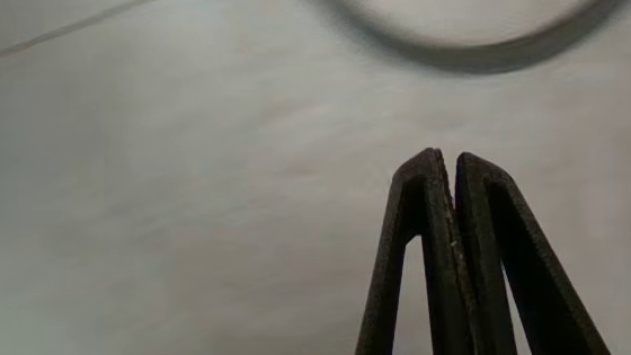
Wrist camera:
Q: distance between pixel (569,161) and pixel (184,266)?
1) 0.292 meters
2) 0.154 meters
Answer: 1
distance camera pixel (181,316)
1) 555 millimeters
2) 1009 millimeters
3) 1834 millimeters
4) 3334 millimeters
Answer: 1
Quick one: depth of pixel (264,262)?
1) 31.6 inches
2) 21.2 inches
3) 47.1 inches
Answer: 2
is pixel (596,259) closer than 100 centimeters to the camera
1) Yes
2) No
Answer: 1
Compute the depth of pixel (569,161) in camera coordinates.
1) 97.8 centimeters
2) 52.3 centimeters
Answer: 2
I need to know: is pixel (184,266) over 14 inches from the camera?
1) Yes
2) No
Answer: 1
